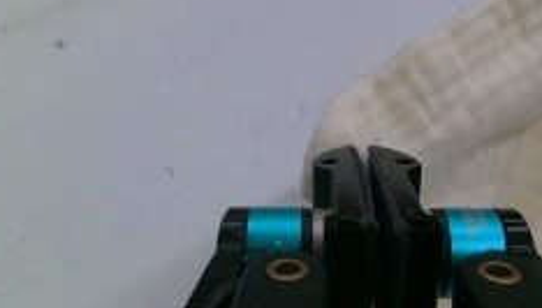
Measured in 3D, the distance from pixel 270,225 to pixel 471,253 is thirty-four millimetres.
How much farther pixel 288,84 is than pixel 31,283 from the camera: sixty-four millimetres.
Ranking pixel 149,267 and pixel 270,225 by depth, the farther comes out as pixel 149,267.
